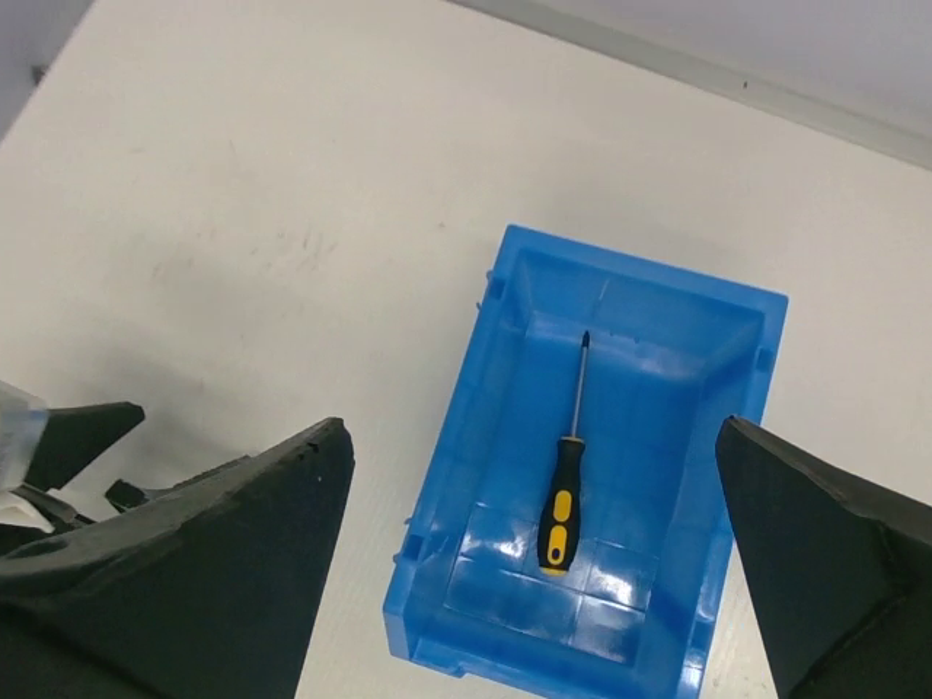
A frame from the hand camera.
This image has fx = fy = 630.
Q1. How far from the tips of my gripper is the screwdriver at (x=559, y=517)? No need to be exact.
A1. 25 centimeters

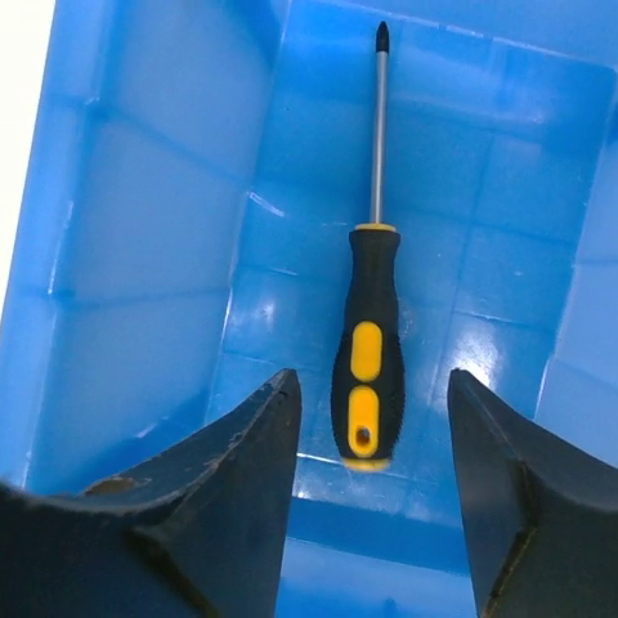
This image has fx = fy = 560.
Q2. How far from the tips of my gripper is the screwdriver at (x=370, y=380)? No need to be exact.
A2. 4 centimeters

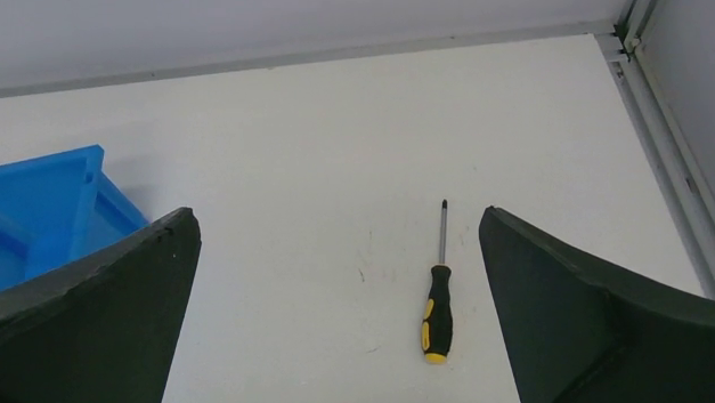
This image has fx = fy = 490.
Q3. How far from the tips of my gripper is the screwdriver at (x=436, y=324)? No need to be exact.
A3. 30 centimeters

